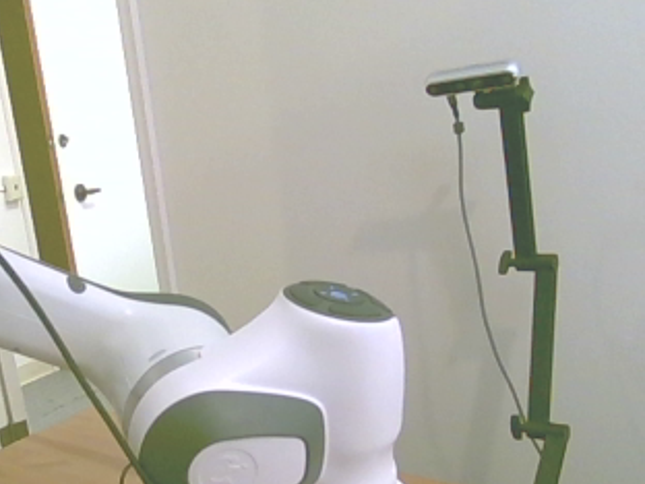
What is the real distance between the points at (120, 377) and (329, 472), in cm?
14.3
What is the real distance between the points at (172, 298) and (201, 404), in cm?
13.7
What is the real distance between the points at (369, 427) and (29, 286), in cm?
22.4
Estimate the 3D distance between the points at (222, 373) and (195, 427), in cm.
3.6
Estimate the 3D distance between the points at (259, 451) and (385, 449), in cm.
9.3
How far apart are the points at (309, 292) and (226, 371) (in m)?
0.069
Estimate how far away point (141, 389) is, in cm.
47.6
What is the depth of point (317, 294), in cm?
47.2
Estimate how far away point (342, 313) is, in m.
0.458
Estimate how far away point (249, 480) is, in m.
0.454
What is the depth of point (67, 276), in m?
0.522
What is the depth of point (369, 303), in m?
0.473
